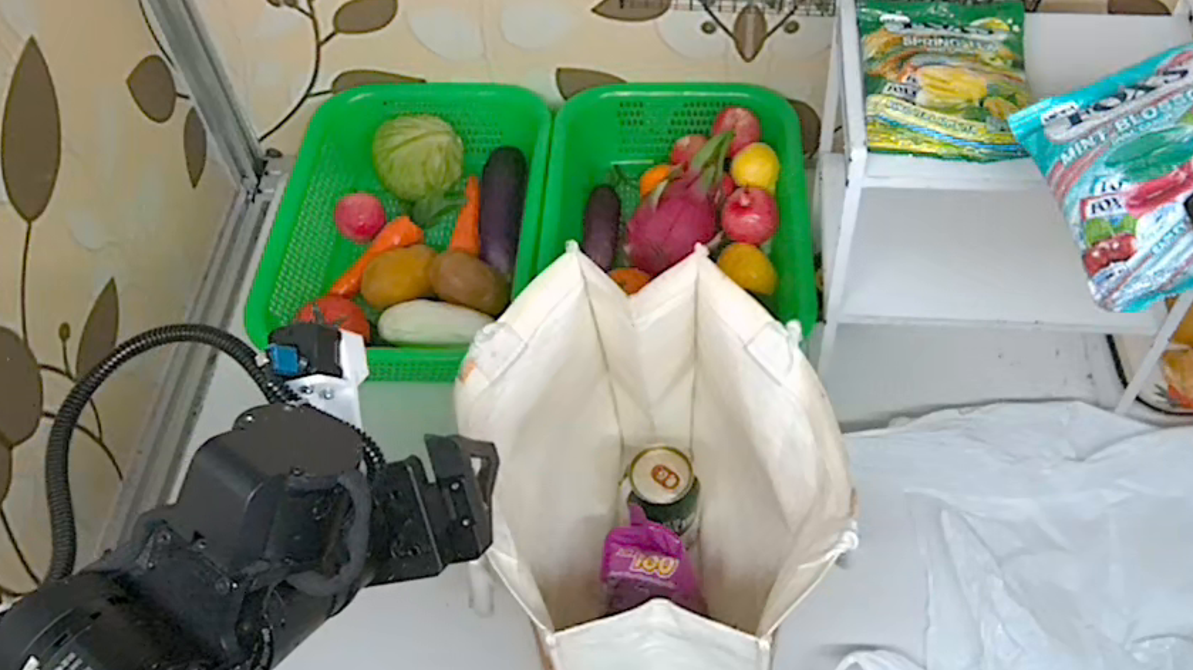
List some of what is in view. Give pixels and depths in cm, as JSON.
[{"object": "purple snack bag", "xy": [640, 561], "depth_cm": 78.3}, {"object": "red apple", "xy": [750, 214], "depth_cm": 108.4}, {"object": "small purple eggplant", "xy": [602, 209], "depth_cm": 114.3}, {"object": "brown potato", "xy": [462, 280], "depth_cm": 103.5}, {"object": "dark purple eggplant", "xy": [504, 175], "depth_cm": 116.3}, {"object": "green cabbage", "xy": [420, 155], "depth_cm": 113.0}]
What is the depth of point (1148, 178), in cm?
59.6
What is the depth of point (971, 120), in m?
0.763
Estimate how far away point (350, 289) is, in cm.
107.8
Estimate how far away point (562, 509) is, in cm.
87.1
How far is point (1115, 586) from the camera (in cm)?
90.1
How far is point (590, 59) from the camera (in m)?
1.131
